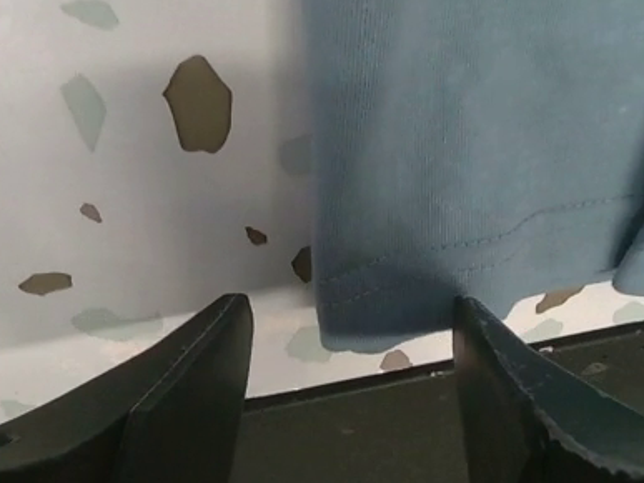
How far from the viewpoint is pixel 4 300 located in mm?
146

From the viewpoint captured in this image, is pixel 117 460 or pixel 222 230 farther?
pixel 222 230

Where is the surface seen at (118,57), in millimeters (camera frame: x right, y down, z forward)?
(-36, -33, 117)

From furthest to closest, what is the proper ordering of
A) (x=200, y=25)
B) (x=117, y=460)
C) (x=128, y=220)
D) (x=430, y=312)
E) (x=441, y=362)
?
(x=441, y=362) > (x=430, y=312) > (x=128, y=220) > (x=200, y=25) > (x=117, y=460)

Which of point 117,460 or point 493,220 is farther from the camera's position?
point 493,220

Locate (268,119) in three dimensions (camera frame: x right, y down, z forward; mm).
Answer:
(-10, -24, 130)

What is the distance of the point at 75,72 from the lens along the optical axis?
11.7cm

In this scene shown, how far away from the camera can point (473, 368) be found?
0.358ft

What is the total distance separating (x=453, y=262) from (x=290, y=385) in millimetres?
59

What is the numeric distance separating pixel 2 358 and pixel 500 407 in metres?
0.119

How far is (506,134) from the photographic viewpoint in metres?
0.140

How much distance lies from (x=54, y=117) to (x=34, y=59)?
11 mm

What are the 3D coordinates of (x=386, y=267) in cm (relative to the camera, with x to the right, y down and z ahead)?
(1.6, 0.6, 15.4)

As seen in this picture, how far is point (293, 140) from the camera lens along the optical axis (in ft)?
0.439

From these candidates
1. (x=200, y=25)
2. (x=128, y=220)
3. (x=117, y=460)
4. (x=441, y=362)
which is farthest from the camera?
(x=441, y=362)

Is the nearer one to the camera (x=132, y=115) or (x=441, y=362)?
(x=132, y=115)

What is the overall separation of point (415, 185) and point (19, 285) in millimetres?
87

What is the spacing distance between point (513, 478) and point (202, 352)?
0.054m

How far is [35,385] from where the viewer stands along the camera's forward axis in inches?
6.47

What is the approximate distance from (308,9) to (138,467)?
8.0 centimetres

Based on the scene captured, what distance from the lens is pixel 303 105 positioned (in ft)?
0.424

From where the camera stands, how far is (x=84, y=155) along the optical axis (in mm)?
128

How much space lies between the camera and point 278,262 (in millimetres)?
154
